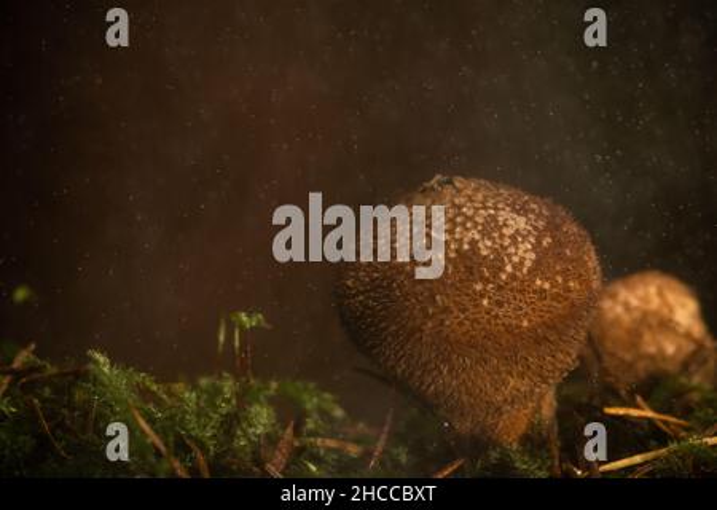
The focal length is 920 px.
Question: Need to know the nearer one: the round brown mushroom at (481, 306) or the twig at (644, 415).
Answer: The round brown mushroom

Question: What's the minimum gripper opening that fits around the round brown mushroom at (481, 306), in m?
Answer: Around 0.034 meters

